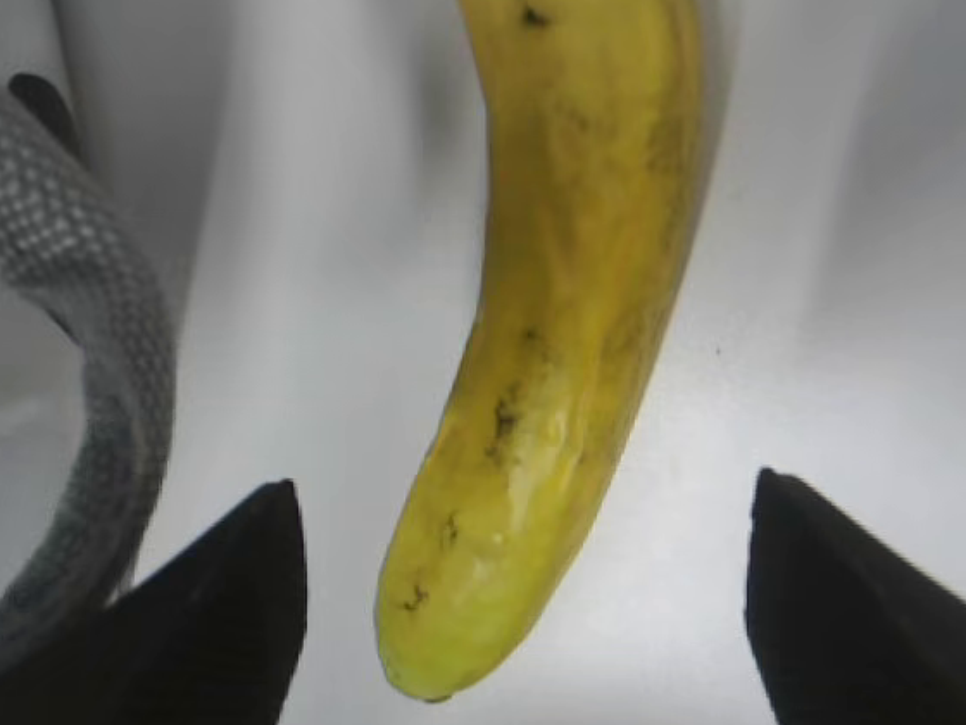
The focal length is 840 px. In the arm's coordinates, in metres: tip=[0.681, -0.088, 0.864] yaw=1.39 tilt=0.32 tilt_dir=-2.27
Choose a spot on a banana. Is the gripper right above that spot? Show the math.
Banana: pixel (580, 239)
Going straight down, the gripper lands at: (571, 453)
Offset right in the picture ≈ 0.000 m
Offset up in the picture ≈ 0.038 m
Picture right, in the arm's axes = (cos(yaw), sin(yaw)) = (cos(1.39), sin(1.39)) = (0.180, 0.984)
Picture up, in the arm's axes = (-sin(yaw), cos(yaw)) = (-0.984, 0.180)
Move = offset right * picture right + offset up * picture up = 0.000 * (0.180, 0.984) + 0.038 * (-0.984, 0.180) = (-0.037, 0.007) m
Target = tip + move = (0.681, -0.088) + (-0.037, 0.007) = (0.644, -0.081) m
Length of the move = sqrt((-0.037)^2 + 0.007^2) = 0.038 m
Lined up (within 0.02 m)? 0.038 >= 0.02, so no
